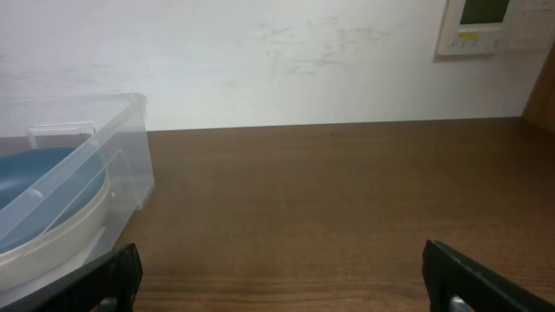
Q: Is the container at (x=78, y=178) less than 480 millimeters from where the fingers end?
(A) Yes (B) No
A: (A) Yes
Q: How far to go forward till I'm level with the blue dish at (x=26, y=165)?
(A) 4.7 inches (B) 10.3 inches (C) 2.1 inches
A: (B) 10.3 inches
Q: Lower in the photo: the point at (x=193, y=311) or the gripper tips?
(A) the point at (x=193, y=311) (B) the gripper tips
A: (A) the point at (x=193, y=311)
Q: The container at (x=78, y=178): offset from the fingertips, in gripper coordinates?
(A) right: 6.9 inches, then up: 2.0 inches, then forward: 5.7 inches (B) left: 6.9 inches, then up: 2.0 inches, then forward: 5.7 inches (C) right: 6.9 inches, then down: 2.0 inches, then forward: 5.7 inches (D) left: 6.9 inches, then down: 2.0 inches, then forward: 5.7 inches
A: (D) left: 6.9 inches, then down: 2.0 inches, then forward: 5.7 inches
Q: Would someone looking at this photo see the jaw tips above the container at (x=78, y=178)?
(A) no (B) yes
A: (A) no
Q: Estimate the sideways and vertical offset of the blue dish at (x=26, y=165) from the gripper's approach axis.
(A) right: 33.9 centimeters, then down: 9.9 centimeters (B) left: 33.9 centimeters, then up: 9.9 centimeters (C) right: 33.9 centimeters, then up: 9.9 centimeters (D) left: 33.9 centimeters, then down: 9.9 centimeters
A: (D) left: 33.9 centimeters, then down: 9.9 centimeters
